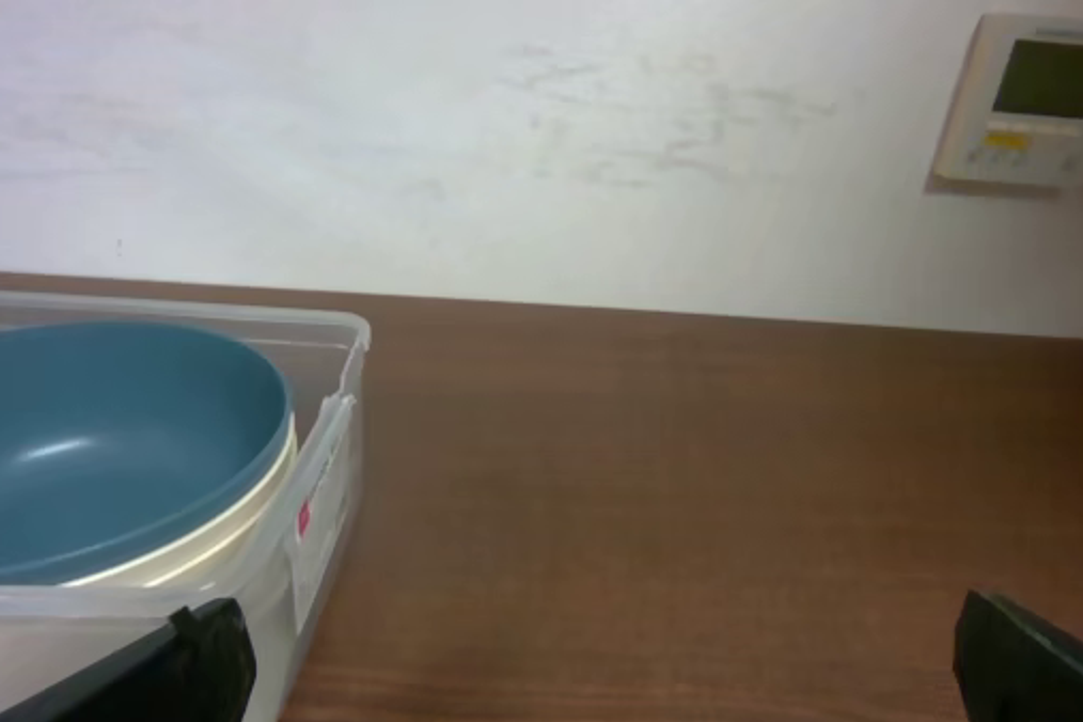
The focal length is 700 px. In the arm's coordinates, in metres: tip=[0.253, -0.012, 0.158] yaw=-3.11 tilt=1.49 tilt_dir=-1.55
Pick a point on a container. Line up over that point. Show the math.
Container: at (1, 639)
Going straight down, the gripper lands: below the image
Offset right in the image ≈ -0.156 m
Offset up in the image ≈ 0.066 m
Image right, in the arm's axes = (cos(yaw), sin(yaw)) = (cos(-3.11), sin(-3.11)) = (-1.000, -0.032)
Image up, in the arm's axes = (-sin(yaw), cos(yaw)) = (0.032, -1.000)
Move = offset right * image right + offset up * image up = -0.156 * (-1.000, -0.032) + 0.066 * (0.032, -1.000) = (0.158, -0.061) m
Goal = tip + move = (0.253, -0.012) + (0.158, -0.061) = (0.411, -0.073) m
Distance to move = sqrt(0.158^2 + (-0.061)^2) = 0.169 m
Lined up before moving (within 0.02 m)? 0.169 >= 0.02, so no
